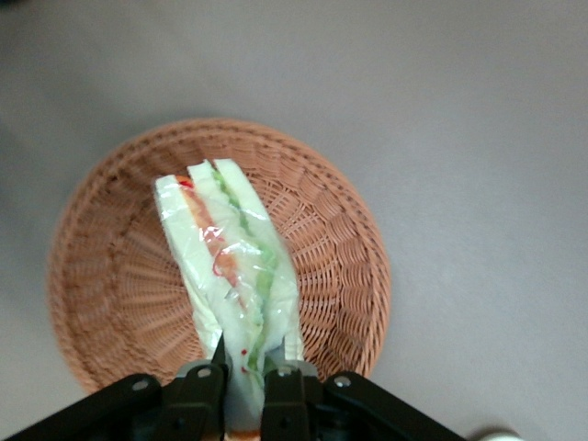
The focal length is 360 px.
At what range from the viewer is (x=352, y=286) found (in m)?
0.321

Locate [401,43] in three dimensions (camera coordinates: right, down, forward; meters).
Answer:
(0.095, -0.165, 0.321)

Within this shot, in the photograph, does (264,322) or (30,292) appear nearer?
(264,322)

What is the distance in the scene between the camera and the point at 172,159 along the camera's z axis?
306mm

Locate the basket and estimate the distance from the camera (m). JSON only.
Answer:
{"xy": [115, 277], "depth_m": 0.345}

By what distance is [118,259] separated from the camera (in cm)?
34.4

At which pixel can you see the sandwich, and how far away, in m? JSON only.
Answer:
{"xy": [234, 270], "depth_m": 0.151}

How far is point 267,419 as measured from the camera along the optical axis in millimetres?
87

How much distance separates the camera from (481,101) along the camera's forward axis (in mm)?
323

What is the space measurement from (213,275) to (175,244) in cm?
3.1

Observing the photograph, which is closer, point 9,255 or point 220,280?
point 220,280

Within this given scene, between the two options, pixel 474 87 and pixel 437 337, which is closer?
pixel 474 87

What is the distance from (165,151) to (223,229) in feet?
0.529

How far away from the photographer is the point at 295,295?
0.494 ft

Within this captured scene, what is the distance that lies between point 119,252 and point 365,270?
23.3 centimetres

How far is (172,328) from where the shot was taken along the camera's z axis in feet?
1.126

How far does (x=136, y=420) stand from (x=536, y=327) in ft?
1.210

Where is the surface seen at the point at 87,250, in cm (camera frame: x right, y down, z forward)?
(-18.8, 2.3, 31.9)

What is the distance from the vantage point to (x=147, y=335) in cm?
34.9
